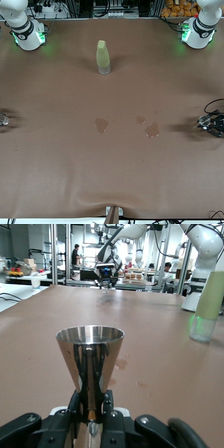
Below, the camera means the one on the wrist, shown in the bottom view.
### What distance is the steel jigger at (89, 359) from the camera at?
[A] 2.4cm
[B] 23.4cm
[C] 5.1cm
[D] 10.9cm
D

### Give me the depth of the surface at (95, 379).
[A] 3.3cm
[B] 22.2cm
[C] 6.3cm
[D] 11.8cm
D

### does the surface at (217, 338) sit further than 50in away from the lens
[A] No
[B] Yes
A

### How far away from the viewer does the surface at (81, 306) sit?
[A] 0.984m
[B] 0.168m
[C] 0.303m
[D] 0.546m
A

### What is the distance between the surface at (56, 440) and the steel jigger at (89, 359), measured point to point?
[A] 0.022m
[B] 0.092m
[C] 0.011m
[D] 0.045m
D

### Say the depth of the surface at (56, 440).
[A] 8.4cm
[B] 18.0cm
A

